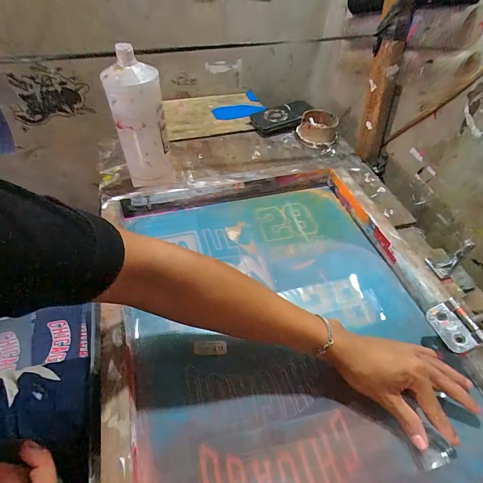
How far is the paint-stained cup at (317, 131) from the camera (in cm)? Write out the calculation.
Opposite edges: (296, 128), (337, 128)
Real span ≈ 9.8 cm
Span in pixels = 337 − 296 = 41 px
Focal length ≈ 310 px
Depth = focal length × real span / span in pixels = 310 × 9.8 / 41 = 74.1 cm
